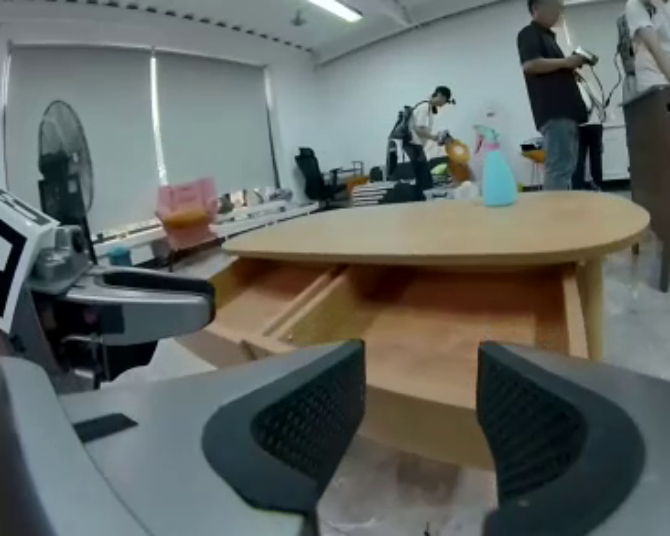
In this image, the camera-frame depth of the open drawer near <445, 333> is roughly 0.35 metres.
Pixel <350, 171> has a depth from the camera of 4.23 metres.
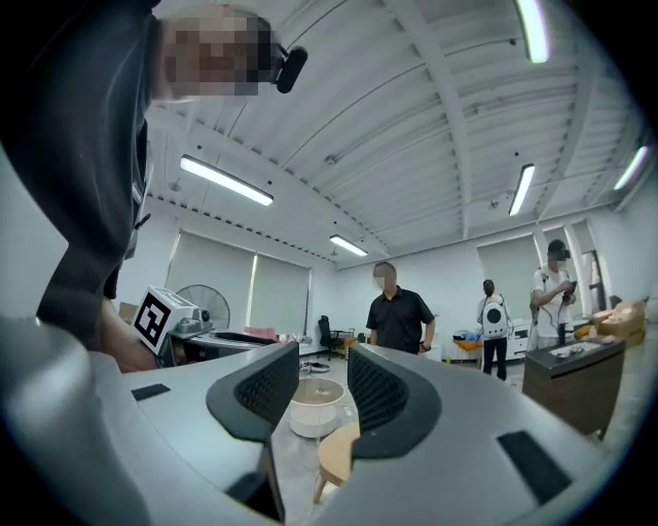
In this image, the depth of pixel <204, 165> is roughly 1.13 metres.
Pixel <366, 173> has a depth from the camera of 1.72 metres.
